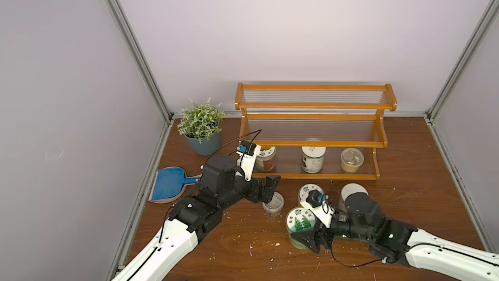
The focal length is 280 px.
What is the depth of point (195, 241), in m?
0.53
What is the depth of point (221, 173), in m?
0.56
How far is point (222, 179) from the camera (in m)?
0.57
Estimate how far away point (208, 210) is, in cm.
55.5
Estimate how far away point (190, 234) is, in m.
0.51
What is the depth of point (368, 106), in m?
0.85
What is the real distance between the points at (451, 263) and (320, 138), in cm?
56.5
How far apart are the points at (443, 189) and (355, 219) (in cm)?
57.8
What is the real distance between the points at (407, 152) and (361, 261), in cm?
49.3
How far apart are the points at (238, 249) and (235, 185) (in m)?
0.33
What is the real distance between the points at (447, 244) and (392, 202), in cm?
45.4
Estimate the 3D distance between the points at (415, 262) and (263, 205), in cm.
47.7
